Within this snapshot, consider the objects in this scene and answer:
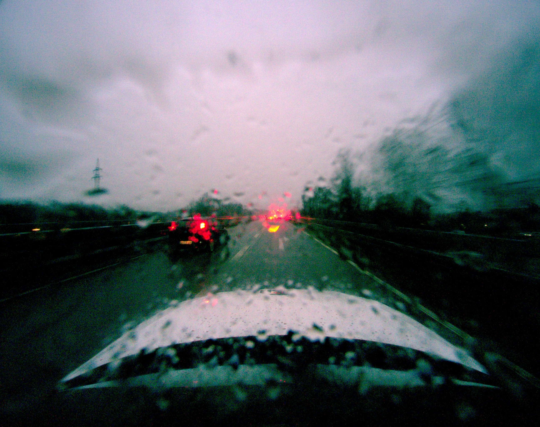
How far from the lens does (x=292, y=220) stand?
4175cm

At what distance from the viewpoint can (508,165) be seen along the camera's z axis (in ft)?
23.3

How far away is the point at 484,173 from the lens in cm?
756

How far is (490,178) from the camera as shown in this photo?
7087 millimetres

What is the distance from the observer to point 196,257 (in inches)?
261

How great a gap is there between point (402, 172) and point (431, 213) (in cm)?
265

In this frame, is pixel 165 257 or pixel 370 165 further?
pixel 370 165

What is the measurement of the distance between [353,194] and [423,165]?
29.8 feet

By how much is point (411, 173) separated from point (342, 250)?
7038mm

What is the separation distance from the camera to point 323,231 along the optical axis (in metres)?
15.2

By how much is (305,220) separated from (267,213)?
82.8 feet

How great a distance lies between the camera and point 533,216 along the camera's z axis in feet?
20.2

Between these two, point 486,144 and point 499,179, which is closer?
point 499,179

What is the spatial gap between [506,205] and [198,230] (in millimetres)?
10765

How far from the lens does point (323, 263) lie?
6240 mm

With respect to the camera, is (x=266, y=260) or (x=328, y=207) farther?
(x=328, y=207)

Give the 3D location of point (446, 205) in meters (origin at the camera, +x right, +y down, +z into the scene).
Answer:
(9.08, -0.38, 10.64)

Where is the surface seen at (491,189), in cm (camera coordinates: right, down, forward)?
(684, -72, 633)

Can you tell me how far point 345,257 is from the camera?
6872 mm

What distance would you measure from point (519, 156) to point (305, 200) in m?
36.4

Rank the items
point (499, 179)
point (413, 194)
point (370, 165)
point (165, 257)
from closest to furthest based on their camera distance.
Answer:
point (165, 257), point (499, 179), point (413, 194), point (370, 165)

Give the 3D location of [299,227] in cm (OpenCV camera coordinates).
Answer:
(268, 162, 2109)

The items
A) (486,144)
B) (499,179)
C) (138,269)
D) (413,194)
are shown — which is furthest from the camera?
(413,194)
